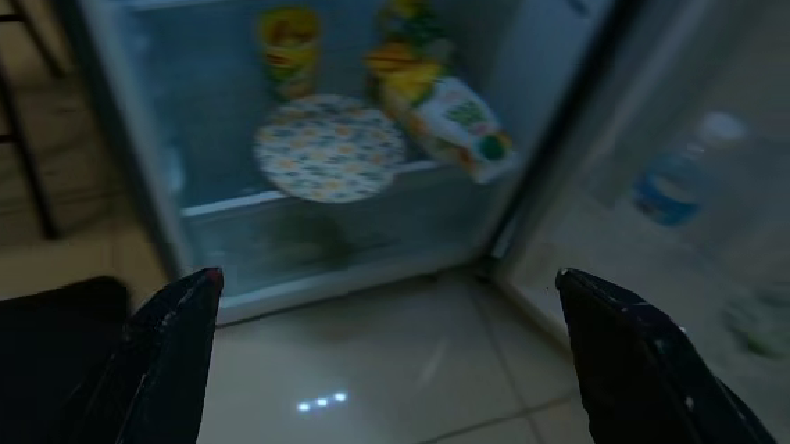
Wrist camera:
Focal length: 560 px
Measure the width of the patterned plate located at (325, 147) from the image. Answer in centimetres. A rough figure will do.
About 15 centimetres
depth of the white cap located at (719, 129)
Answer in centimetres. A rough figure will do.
About 38 centimetres
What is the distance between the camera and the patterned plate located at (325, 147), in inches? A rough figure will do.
About 22 inches
